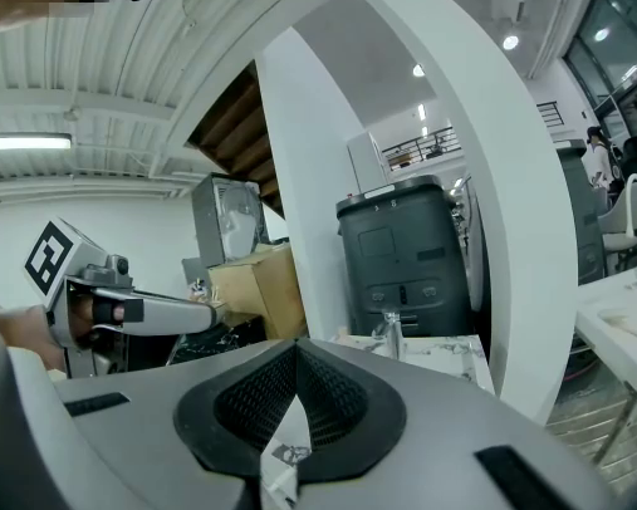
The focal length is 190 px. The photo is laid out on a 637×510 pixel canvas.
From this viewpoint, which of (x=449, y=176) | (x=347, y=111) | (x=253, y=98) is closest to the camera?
(x=253, y=98)

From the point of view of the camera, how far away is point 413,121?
4.523 metres

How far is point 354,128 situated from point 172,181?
284.9 cm

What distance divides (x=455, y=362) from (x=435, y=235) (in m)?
0.507

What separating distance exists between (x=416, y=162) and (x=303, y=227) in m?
5.220

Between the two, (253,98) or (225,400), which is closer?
(225,400)

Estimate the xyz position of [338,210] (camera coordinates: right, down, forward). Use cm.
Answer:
(10.0, -21.9, 92.0)

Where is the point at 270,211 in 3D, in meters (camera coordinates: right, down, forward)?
(-0.751, -0.684, 2.891)

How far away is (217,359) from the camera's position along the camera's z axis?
0.077 metres

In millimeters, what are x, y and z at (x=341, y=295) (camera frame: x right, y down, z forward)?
(146, 263, 1215)

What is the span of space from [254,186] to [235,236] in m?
0.627

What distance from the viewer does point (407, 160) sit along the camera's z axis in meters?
4.936

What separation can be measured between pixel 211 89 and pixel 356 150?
151.0cm

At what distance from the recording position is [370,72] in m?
3.434

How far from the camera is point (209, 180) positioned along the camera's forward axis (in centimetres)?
147.6

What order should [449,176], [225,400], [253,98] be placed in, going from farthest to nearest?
1. [449,176]
2. [253,98]
3. [225,400]

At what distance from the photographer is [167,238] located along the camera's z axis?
8.130ft

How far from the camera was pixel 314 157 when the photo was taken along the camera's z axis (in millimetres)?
1226

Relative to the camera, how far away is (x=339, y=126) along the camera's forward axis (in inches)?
73.25

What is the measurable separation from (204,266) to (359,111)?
18.338 ft

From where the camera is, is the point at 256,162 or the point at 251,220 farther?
the point at 256,162

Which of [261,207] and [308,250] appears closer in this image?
[308,250]

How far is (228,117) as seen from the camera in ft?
5.133
